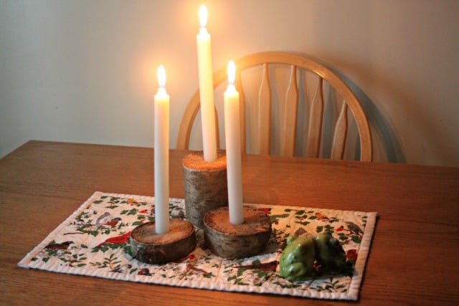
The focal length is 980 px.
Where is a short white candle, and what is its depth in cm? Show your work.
Location: (161, 155)
Edge pixels: (161, 66), (161, 232)
Apparent size = 232 − 66 = 166 px
Physical size ≈ 24.5 cm
Depth = focal length × physical size ÷ apparent size = 980 × 24.5 ÷ 166 = 144.6 cm
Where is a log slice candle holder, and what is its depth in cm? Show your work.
Location: (204, 185)
Edge pixels: (199, 227), (217, 150)
Apparent size = √((217 − 199)² + (227 − 150)²) = 79 px
Physical size ≈ 12.4 cm
Depth = focal length × physical size ÷ apparent size = 980 × 12.4 ÷ 79 = 153.8 cm
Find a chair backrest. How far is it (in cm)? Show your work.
Location: (290, 107)
Edge pixels: (192, 97), (366, 117)
Apparent size = √((366 − 192)² + (117 − 97)²) = 175 px
Physical size ≈ 37.8 cm
Depth = focal length × physical size ÷ apparent size = 980 × 37.8 ÷ 175 = 211.7 cm
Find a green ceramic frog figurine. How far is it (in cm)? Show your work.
Location: (311, 256)
Edge pixels: (279, 264), (343, 250)
Apparent size = √((343 − 279)² + (264 − 250)²) = 66 px
Physical size ≈ 9.5 cm
Depth = focal length × physical size ÷ apparent size = 980 × 9.5 ÷ 66 = 141.1 cm
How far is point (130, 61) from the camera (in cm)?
235.4
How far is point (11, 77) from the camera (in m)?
2.510
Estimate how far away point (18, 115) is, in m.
2.550
